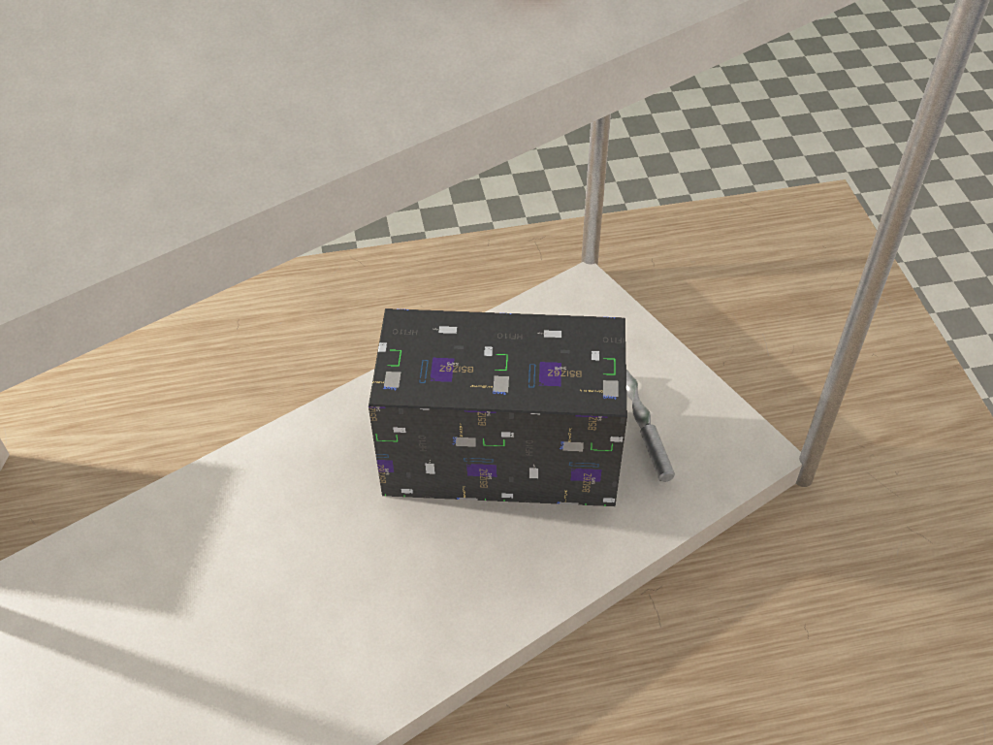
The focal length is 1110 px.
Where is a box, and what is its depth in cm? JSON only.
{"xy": [499, 406], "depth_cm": 51.5}
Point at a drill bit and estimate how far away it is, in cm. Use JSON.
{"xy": [649, 433], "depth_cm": 58.8}
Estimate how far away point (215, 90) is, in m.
0.283
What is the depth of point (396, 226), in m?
1.930
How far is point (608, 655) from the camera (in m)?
0.535
